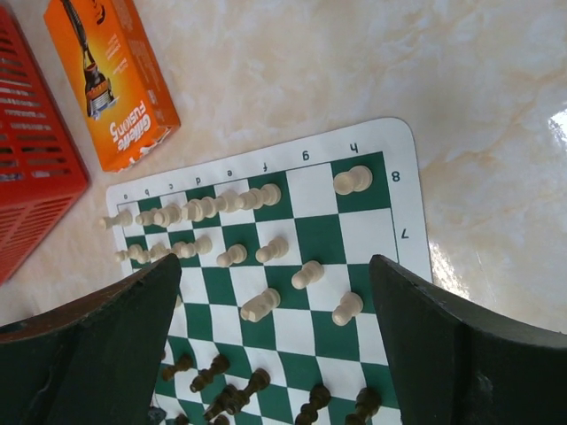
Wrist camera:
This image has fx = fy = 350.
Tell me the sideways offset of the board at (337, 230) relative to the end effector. For the fingers to line up with the board, the hand should shift 4.3 centimetres to the right.
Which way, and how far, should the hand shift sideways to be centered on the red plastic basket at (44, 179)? The side offset from the fingertips to the red plastic basket works out to 24.2 centimetres to the left.
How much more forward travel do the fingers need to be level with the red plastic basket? Depth-wise, along the approach, the red plastic basket lies in front of the fingers by 17.7 centimetres.
